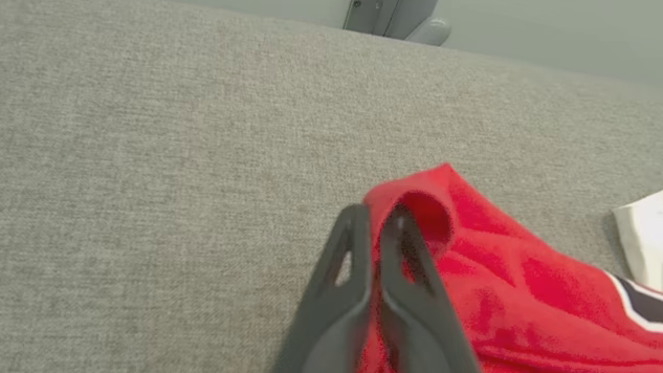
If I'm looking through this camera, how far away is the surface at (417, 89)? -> 0.249 metres.
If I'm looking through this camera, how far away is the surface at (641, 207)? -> 0.212 metres.
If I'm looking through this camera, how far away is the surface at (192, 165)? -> 0.180 metres.
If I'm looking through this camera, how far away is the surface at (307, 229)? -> 0.175 metres.
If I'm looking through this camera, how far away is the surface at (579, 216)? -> 0.216 metres.
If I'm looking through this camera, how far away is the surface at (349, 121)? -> 0.217 metres.
